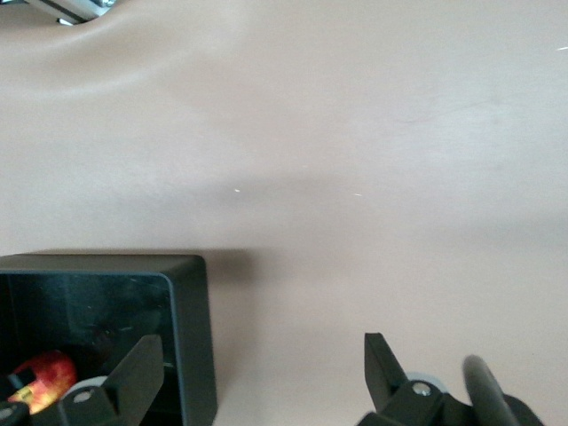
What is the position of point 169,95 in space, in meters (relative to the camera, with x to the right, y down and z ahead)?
(-0.141, -0.145, 0.416)

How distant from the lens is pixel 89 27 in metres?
0.423

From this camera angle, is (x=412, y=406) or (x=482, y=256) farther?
(x=482, y=256)

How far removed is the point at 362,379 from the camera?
1.374 ft

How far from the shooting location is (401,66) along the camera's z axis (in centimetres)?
36.5

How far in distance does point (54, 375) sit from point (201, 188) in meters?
0.299

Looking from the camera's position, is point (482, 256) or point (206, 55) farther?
point (206, 55)

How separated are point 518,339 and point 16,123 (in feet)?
2.243

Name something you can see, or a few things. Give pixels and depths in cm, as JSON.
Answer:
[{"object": "apple", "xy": [40, 376], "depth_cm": 41.9}, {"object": "box", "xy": [191, 319], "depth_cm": 36.8}]

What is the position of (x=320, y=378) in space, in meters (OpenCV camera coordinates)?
(0.043, 0.207, 0.430)

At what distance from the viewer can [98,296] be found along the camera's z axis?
44.4 cm

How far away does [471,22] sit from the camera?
347mm

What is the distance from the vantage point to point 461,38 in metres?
0.350

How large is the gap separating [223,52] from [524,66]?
0.321 metres

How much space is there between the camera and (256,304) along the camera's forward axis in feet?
1.416

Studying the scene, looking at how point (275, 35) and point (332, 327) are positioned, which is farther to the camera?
point (332, 327)

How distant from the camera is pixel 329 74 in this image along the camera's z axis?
14.95 inches

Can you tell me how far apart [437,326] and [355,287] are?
0.104 metres
